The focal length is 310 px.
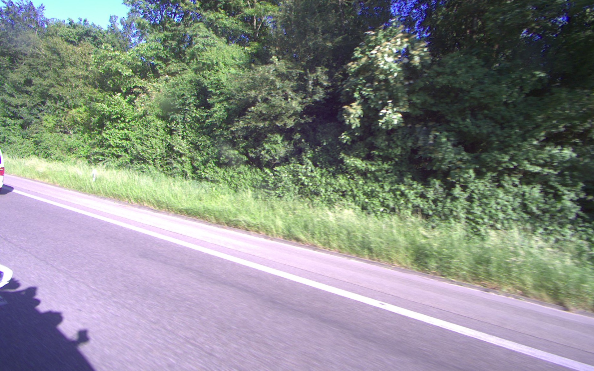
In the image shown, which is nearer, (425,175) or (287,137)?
(425,175)

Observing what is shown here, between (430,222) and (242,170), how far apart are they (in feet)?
30.5

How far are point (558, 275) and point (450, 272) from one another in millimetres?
2110

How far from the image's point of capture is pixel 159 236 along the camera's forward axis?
7.69 m

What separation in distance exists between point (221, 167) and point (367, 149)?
892 cm

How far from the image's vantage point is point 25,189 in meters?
14.3

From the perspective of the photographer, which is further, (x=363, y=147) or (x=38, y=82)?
(x=38, y=82)

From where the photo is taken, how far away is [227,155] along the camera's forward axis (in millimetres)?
15485

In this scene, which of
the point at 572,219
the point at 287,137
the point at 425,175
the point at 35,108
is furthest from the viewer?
the point at 35,108

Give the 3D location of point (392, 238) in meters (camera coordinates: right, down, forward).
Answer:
(2.47, 1.13, 8.03)

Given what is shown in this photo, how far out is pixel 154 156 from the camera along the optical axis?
1912cm

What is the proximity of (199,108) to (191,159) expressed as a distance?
10.1 ft

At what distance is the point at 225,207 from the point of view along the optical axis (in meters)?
11.0

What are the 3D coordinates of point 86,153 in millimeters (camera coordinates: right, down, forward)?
(-19281, -3540, 27769)

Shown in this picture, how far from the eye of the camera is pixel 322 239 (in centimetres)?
889

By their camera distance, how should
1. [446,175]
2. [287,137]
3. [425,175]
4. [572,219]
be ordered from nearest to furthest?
[572,219] < [446,175] < [425,175] < [287,137]

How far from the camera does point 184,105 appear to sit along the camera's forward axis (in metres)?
18.8

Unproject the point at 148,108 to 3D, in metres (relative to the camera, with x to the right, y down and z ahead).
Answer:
(-9.50, -5.24, 19.35)

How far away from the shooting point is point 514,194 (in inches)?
374

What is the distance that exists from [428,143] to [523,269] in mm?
5240

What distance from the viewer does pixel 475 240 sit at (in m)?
9.11

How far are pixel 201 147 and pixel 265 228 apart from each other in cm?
954

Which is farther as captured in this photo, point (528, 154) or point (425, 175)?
point (425, 175)
